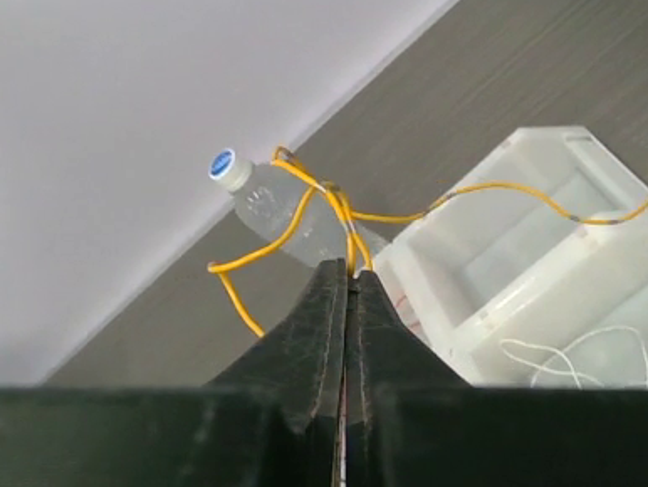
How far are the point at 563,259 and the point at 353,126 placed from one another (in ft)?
1.341

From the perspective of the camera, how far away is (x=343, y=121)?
0.813 metres

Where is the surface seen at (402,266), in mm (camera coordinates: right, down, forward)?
(64, 18, 536)

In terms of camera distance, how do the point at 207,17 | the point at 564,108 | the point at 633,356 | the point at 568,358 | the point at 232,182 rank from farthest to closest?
the point at 207,17 → the point at 564,108 → the point at 232,182 → the point at 568,358 → the point at 633,356

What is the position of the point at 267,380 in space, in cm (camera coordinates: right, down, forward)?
(-0.7, 1.8, 8.6)

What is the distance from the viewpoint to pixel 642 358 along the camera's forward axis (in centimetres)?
45.1

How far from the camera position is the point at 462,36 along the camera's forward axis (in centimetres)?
73.1

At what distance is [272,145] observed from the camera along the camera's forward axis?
34.89 inches

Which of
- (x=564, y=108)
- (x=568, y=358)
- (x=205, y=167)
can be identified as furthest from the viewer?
(x=205, y=167)

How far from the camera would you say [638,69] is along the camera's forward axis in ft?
1.815

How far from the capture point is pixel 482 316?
46.3 cm

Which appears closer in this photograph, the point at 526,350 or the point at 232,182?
the point at 526,350

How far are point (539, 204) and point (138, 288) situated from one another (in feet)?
2.051

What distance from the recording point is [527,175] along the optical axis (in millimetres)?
535

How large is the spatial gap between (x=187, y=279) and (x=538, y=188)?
0.514 meters

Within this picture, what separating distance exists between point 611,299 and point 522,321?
2.87 inches

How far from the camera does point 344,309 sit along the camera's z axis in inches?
4.59

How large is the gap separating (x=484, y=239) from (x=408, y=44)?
33.3 centimetres

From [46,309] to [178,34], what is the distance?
0.484m

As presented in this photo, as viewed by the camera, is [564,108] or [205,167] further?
[205,167]

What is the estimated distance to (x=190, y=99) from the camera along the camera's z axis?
81.3 cm

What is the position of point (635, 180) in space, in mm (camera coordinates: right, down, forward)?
(230, -46, 471)

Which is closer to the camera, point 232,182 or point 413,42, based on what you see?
point 232,182
